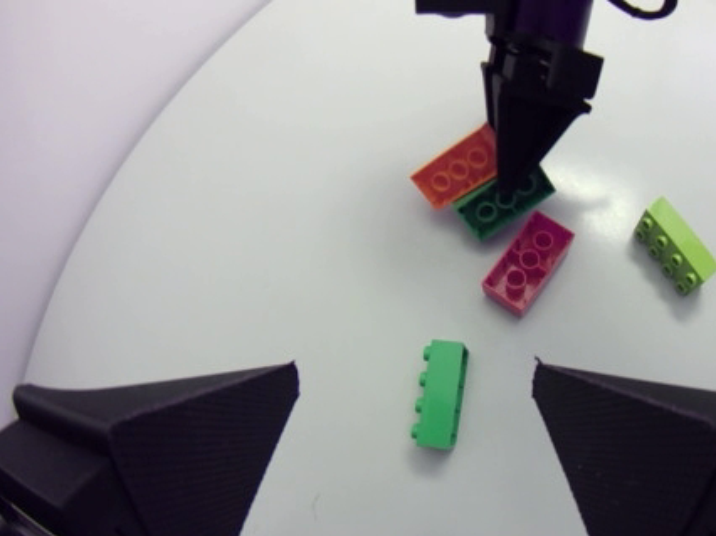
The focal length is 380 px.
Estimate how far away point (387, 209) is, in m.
0.30
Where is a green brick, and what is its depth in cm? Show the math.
Location: (442, 392)
Edge pixels: (420, 391), (461, 398)
Span in the image = √((461 - 420)² + (398 - 391)²) = 42 px
True span ≈ 2.4 cm
Distance from the camera = focal length · true span / span in the image = 380 · 2.4 / 42 = 21.7 cm
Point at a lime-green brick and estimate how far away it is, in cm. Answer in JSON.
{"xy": [678, 247], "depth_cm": 20.1}
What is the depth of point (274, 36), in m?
0.46
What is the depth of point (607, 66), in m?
0.30
